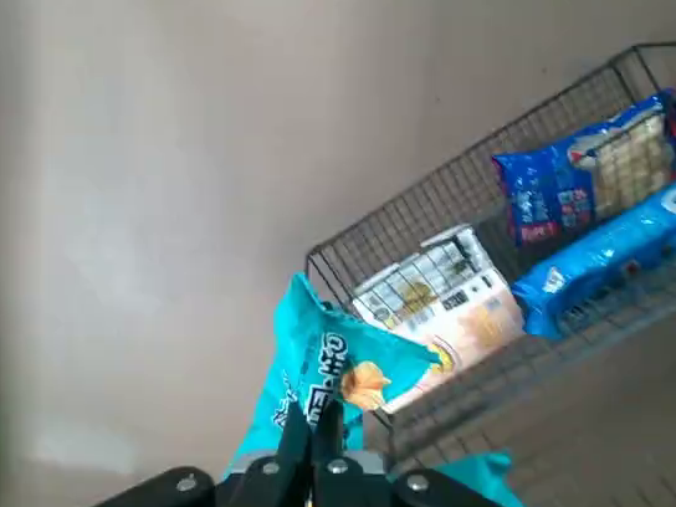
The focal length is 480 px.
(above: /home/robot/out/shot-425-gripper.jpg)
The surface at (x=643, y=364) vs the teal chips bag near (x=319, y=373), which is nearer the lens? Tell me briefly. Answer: I'd say the teal chips bag near (x=319, y=373).
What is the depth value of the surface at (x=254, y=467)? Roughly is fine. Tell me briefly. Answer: It's roughly 0.11m from the lens.
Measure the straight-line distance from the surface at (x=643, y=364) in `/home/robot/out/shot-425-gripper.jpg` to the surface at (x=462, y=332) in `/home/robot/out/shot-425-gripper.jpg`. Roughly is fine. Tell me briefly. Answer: About 0.32m.
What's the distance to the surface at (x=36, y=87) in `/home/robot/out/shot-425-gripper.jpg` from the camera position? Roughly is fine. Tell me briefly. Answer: I'd say 0.62m.
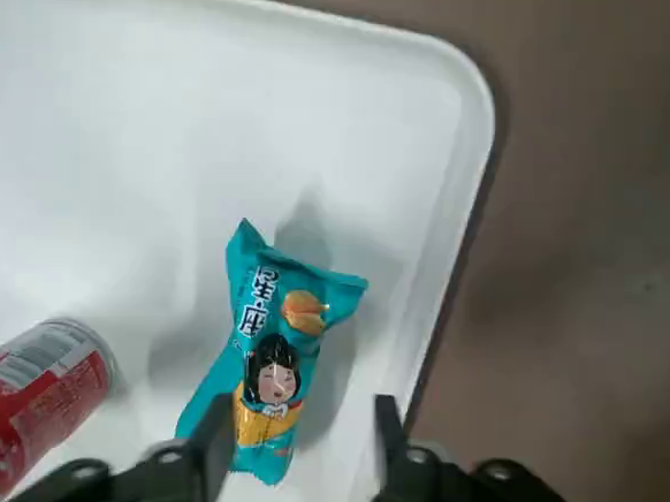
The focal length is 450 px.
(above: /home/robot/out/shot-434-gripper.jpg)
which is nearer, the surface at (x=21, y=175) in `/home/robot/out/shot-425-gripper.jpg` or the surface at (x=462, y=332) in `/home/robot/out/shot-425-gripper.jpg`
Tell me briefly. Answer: The surface at (x=462, y=332) in `/home/robot/out/shot-425-gripper.jpg` is nearer the lens.
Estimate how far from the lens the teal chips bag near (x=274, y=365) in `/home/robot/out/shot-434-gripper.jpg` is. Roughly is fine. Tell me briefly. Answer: About 0.17m from the camera.
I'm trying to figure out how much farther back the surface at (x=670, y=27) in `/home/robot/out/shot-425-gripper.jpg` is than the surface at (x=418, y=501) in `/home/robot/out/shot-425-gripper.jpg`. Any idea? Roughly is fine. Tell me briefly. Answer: Estimated 0.41m.
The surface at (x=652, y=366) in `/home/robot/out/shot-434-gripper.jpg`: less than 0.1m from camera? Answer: no
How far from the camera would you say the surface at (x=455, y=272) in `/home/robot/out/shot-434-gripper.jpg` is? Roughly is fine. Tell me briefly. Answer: Its depth is about 0.20m.
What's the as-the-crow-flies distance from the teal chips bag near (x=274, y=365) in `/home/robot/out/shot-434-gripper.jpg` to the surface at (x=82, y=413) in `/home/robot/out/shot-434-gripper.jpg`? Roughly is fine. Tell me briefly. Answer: The distance is about 0.11m.
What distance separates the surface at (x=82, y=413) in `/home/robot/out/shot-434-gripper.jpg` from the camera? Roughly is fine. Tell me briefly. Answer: Around 0.21m.
